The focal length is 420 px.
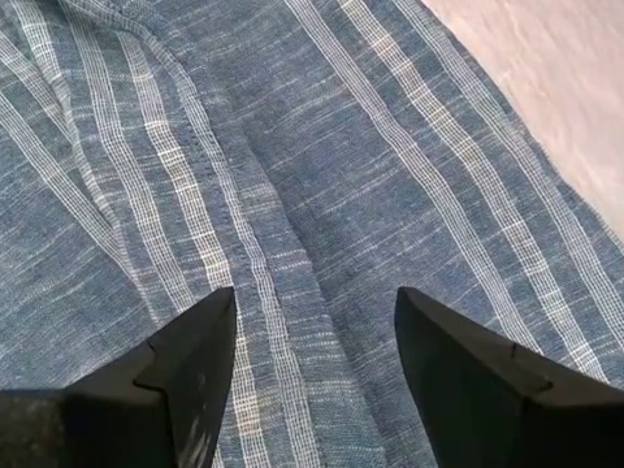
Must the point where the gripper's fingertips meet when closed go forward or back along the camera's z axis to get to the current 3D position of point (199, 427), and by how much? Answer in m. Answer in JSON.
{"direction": "back", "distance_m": 0.037}

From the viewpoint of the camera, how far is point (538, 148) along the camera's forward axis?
0.177 metres

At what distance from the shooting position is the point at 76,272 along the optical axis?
15.3cm

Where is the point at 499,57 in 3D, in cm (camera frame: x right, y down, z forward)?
(8.0, -7.6, 18.8)

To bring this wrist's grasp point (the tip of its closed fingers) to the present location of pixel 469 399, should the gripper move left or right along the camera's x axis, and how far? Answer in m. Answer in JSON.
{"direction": "right", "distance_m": 0.026}

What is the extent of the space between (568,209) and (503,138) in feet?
0.126

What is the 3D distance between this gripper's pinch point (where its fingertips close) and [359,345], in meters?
0.057

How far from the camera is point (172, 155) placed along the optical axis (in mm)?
157

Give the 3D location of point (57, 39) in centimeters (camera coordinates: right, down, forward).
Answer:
(-10.0, -7.6, 15.6)

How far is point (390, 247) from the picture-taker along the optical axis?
6.54 inches

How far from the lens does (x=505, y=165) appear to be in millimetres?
172

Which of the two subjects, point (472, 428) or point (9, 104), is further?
point (9, 104)

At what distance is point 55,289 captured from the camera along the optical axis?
5.97 inches

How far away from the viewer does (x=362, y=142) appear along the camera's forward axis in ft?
0.559

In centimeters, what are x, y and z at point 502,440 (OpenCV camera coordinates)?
(2.8, 3.1, 6.5)

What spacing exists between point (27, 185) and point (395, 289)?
14.8cm

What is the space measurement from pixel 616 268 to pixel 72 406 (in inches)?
7.78

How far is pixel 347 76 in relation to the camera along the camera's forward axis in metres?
0.172

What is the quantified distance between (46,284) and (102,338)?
0.030m

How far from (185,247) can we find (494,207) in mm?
120

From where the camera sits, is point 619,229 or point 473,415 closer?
point 473,415

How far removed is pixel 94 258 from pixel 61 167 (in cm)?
3.8

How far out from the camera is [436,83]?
0.575ft

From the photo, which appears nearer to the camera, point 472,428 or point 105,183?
point 472,428

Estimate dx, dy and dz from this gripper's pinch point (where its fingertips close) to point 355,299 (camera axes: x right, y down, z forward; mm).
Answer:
(15, 6, 52)
